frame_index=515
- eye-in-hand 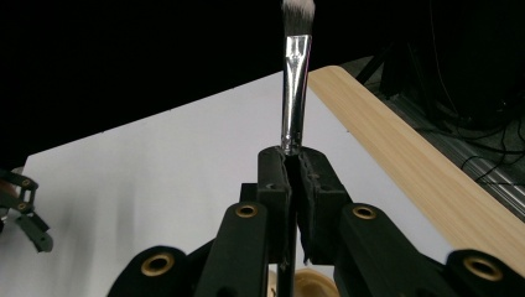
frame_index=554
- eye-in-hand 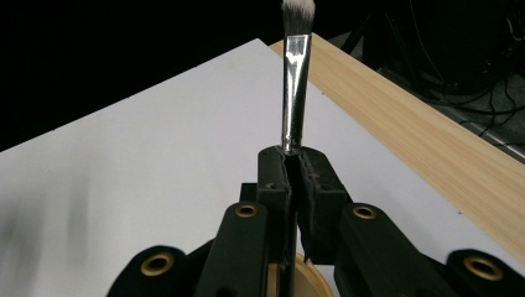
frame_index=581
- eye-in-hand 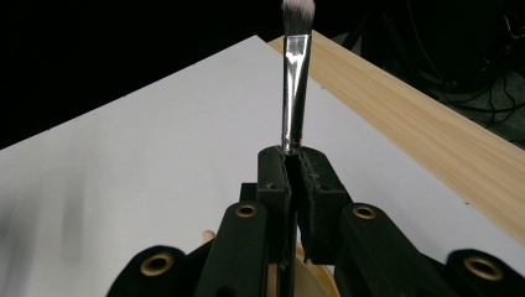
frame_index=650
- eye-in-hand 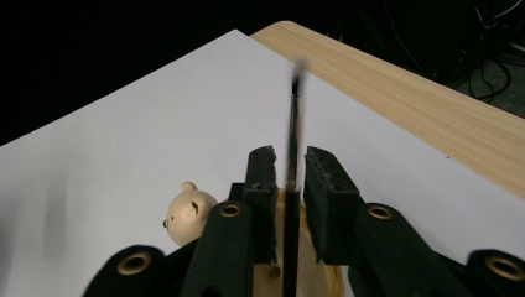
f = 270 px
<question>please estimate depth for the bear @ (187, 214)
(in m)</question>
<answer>roughly 0.116 m</answer>
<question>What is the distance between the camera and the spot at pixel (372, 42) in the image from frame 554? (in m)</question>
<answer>roughly 1.257 m</answer>
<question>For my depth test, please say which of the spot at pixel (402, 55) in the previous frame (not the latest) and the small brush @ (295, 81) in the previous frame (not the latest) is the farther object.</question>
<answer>the spot at pixel (402, 55) in the previous frame (not the latest)</answer>
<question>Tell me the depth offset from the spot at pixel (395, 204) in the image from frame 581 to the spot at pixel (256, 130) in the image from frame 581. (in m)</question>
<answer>roughly 0.094 m</answer>
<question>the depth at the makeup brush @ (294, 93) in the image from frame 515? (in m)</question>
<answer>roughly 0.091 m</answer>
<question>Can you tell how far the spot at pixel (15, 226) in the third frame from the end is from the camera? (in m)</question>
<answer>roughly 0.320 m</answer>
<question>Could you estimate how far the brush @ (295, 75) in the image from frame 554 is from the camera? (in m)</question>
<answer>roughly 0.091 m</answer>
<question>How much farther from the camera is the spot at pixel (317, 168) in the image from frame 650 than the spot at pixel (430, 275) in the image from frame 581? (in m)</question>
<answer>0.040 m</answer>
